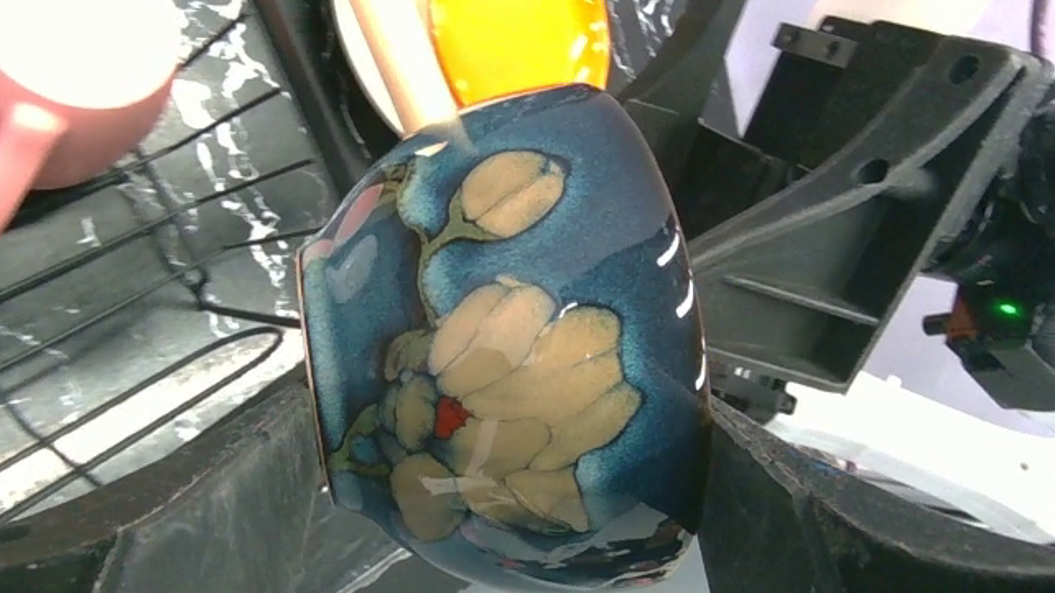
For the blue-teal bowl, is its width over 4.4 centimetres? Yes
Which of the blue-teal bowl or the pink mug is the shorter distance from the camera? The blue-teal bowl
What is the true 3D distance from the blue-teal bowl located at (506, 364) to the pink mug located at (41, 18), in cm? A rough figure will do. Don't use digits. Nineteen centimetres
